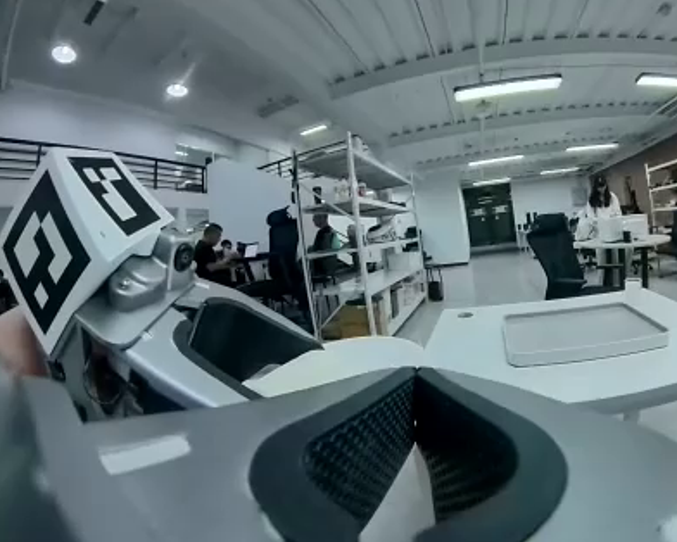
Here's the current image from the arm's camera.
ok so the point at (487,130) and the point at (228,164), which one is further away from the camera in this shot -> the point at (228,164)
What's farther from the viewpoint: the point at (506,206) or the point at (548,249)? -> the point at (506,206)
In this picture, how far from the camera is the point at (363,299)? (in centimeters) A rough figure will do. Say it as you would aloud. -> one hundred eighty-nine centimetres
